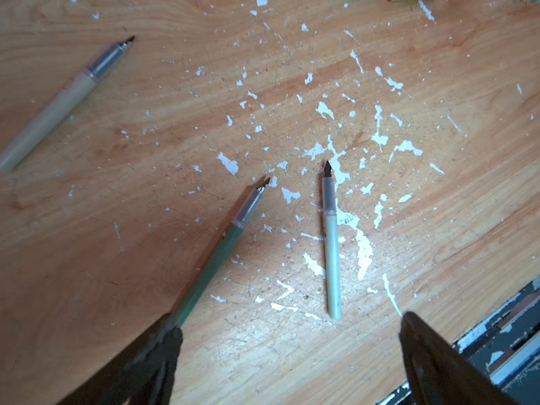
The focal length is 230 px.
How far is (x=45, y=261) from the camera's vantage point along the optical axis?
0.544 ft

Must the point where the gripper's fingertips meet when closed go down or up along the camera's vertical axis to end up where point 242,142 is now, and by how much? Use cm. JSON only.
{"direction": "up", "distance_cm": 9.4}

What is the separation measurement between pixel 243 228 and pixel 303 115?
105mm

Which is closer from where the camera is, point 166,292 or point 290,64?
point 166,292

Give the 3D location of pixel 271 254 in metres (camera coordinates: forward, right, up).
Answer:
(0.188, 0.002, -0.039)

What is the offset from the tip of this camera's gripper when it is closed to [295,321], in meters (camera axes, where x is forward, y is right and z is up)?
(0.092, 0.015, -0.044)

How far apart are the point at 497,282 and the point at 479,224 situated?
0.059 metres

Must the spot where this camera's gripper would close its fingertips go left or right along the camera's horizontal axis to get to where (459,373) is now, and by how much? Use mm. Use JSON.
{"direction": "right", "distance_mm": 47}

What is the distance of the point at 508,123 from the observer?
0.231 m

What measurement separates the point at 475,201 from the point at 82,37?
14.59 inches

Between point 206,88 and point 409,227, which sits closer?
point 206,88

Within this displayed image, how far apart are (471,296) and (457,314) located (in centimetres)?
2.4

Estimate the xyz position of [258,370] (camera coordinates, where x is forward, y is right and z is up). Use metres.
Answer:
(0.183, -0.009, -0.123)

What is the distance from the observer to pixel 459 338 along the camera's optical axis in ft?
0.689

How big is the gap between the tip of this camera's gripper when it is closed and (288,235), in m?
0.097

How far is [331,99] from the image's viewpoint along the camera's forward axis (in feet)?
0.660

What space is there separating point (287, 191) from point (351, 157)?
0.067m

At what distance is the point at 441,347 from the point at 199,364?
0.545ft

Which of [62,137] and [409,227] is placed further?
[409,227]

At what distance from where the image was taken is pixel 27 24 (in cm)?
16.9

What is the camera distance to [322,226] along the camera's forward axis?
7.69 inches

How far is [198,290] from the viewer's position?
0.171m

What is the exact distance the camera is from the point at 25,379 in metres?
0.162

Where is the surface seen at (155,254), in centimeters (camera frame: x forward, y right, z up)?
(17.6, -8.4, -3.6)

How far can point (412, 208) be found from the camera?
0.209 m
